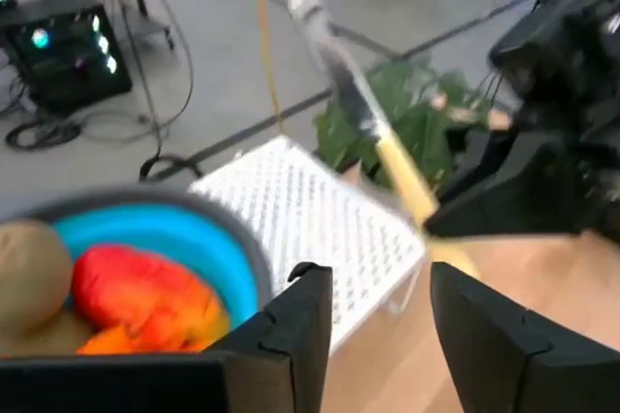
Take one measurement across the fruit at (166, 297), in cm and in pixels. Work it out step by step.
Actual span ~ 8.7 cm
Endpoints: (74, 299), (218, 296)
Apparent span = sqrt((218 - 74)**2 + (299 - 296)**2) = 144 px
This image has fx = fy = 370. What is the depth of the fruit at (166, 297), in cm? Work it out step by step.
Depth = focal length * actual span / apparent span = 370 * 8.7 / 144 = 22.4 cm
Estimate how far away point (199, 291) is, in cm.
24.0
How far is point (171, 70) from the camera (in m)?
2.41
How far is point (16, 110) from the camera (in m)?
2.01
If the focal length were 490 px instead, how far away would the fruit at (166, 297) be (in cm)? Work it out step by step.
Depth = focal length * actual span / apparent span = 490 * 8.7 / 144 = 29.6 cm
